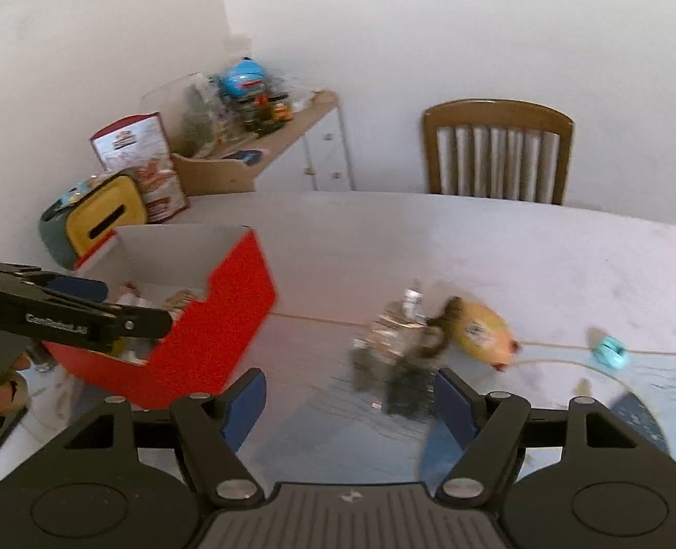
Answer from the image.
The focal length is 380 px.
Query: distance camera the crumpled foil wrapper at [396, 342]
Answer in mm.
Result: ~319 mm
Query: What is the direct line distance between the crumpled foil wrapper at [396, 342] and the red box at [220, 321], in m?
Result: ~0.183 m
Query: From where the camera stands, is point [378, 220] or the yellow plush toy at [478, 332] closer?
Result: the yellow plush toy at [478, 332]
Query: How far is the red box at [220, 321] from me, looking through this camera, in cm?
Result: ~38.5 cm
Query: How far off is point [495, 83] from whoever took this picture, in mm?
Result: ~1002 mm
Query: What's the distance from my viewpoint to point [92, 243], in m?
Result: ~0.595 m
